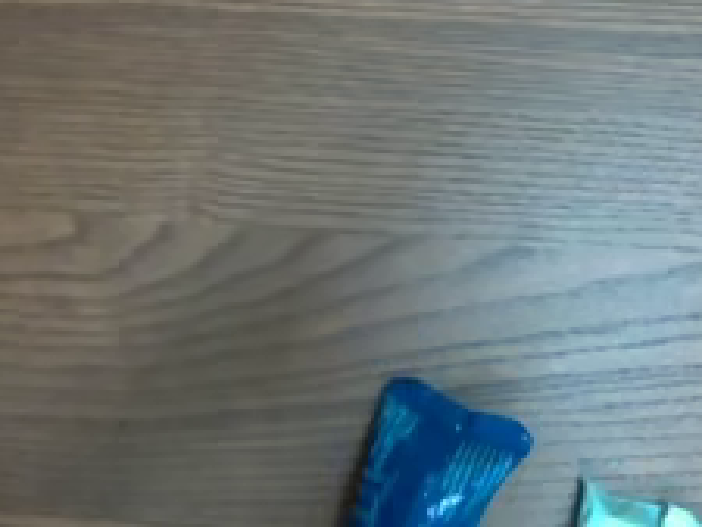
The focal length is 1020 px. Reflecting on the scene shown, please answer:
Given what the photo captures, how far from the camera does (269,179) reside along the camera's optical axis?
1.381 feet

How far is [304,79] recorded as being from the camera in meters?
0.423

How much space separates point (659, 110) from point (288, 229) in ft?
0.524

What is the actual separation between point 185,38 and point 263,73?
36 millimetres

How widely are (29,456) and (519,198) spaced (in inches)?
8.89

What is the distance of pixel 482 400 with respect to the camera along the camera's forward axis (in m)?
0.406

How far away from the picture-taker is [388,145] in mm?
417

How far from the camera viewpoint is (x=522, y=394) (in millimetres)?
405

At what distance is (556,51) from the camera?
1.358 feet

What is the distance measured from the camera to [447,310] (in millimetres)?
410

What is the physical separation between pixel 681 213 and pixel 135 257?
0.735ft

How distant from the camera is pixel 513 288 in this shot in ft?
1.340

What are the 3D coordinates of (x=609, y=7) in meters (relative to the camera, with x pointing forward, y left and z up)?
(0.413, -0.108, 0.106)

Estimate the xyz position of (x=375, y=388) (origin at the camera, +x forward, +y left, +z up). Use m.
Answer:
(0.411, -0.011, -0.050)

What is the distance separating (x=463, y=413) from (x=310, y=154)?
0.123 metres

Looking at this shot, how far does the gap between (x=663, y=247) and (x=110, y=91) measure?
236mm

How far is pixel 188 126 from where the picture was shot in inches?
16.76

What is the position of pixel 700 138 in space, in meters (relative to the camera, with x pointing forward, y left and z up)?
(0.406, -0.143, 0.051)
